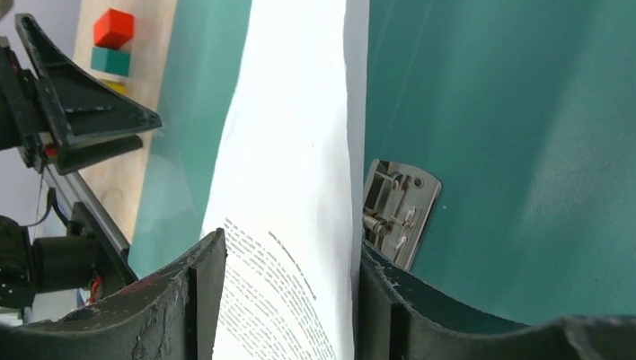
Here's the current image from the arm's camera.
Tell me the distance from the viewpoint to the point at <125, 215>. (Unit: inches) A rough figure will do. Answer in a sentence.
The distance between the camera and the point at <125, 215> comes out to 16 inches.

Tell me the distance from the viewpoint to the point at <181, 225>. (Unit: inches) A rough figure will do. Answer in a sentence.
The distance between the camera and the point at <181, 225> comes out to 13 inches.

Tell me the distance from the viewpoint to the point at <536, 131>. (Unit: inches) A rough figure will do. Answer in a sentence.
The distance between the camera and the point at <536, 131> comes out to 6 inches.

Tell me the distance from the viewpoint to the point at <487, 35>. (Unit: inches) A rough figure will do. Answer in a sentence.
The distance between the camera and the point at <487, 35> comes out to 7 inches.

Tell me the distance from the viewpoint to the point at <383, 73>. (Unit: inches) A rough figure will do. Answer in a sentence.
The distance between the camera and the point at <383, 73> comes out to 8 inches.

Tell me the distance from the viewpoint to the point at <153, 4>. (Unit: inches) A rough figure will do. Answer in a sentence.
The distance between the camera and the point at <153, 4> comes out to 15 inches.

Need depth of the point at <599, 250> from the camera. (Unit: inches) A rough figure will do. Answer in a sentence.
Relative to the camera, the point at <599, 250> sits at a depth of 5 inches.

